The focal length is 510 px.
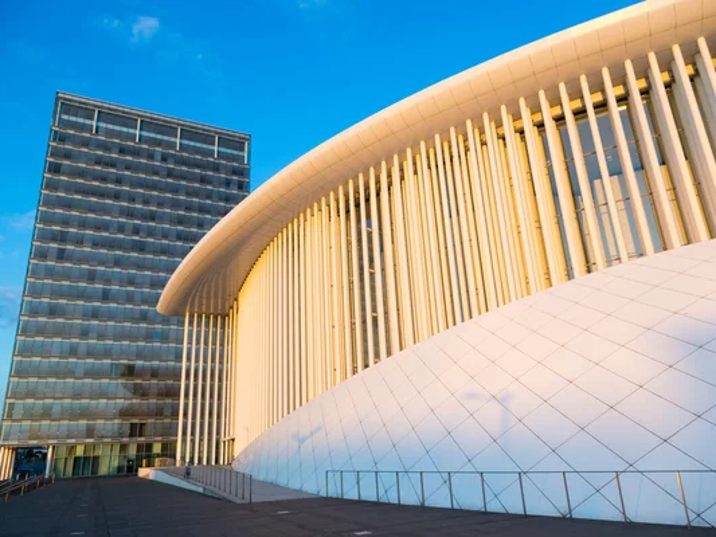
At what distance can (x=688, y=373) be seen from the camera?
1085cm

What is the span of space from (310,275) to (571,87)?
1497 cm

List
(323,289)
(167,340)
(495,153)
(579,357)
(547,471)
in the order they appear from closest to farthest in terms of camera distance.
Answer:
(547,471), (579,357), (495,153), (323,289), (167,340)

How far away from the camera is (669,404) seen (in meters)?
10.5

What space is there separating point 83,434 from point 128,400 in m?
5.77

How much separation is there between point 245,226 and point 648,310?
22.0 m

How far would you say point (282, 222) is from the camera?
2987cm

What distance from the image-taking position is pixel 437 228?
2269cm

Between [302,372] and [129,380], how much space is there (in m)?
43.7

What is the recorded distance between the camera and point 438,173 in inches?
916

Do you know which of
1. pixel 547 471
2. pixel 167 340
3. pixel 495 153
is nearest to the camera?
pixel 547 471

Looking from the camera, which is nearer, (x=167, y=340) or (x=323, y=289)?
(x=323, y=289)

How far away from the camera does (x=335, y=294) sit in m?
25.6

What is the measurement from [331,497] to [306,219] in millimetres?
15802

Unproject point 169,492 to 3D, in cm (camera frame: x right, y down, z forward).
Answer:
(-878, 1043, 2374)

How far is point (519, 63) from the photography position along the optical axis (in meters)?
19.5

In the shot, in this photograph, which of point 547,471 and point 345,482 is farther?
point 345,482

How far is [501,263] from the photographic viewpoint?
20.8m

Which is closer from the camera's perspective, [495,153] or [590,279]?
[590,279]

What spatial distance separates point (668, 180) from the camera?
824 inches

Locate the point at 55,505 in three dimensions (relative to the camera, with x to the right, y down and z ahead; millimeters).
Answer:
(-11499, 9015, 19247)

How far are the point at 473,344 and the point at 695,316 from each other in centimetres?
612

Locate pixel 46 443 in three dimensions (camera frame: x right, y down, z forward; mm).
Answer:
(-35019, 19687, 56822)
